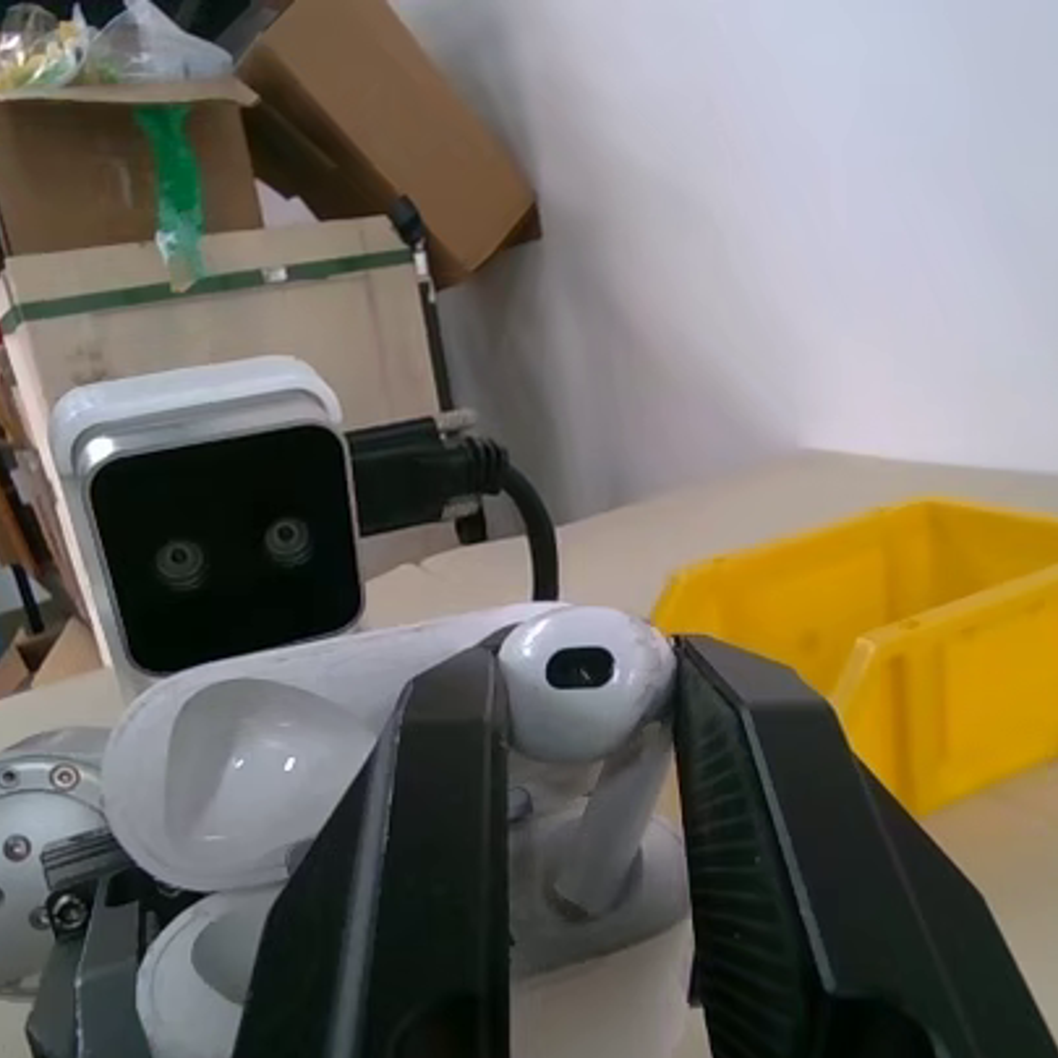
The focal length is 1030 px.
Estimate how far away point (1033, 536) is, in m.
0.443
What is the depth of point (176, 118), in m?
1.035
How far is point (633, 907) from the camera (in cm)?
10.7
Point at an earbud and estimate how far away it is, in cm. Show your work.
Location: (589, 672)
Edge pixels: (586, 609), (586, 761)
Span in pixels = 761 - 609 = 152 px
Real span ~ 1.4 cm
Distance from the camera = focal length * real span / span in pixels = 1030 * 1.4 / 152 = 9.5 cm
